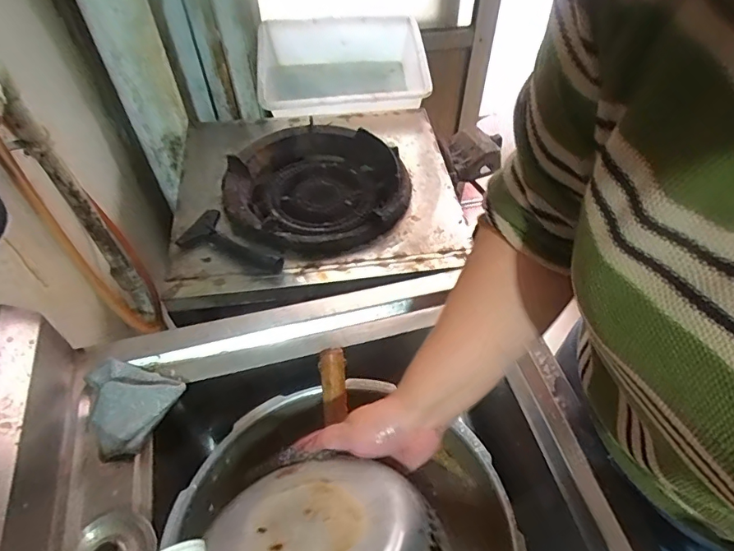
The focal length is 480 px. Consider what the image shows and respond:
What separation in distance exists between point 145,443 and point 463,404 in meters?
0.35

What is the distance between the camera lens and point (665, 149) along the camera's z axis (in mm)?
208

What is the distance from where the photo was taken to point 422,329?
63.0 centimetres

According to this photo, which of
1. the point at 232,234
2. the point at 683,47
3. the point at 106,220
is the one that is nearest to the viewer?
the point at 683,47

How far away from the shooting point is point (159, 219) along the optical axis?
1.19 metres

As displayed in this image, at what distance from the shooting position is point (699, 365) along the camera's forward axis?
0.691ft

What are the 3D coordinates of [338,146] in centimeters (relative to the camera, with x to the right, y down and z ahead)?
(-5.8, -26.5, 100.0)

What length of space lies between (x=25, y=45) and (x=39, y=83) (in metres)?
0.06

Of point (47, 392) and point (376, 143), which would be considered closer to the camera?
point (47, 392)

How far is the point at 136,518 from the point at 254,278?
0.37m

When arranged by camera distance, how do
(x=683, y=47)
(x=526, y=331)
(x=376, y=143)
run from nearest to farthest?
(x=683, y=47) < (x=526, y=331) < (x=376, y=143)

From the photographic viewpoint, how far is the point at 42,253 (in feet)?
2.07

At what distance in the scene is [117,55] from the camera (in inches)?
34.45

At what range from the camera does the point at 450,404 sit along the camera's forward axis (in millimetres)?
412

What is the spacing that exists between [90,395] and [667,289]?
59.3 cm

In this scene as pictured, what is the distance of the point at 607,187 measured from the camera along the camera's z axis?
239mm

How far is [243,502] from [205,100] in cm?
104.6

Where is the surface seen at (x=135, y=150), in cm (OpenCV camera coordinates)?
(-50.4, -27.4, 108.5)

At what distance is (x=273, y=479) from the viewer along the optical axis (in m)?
0.42

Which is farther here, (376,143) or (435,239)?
(376,143)

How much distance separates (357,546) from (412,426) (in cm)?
10.7

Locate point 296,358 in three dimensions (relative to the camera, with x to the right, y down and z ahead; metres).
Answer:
(-0.087, 0.102, 0.604)

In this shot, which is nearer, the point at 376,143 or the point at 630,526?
the point at 630,526
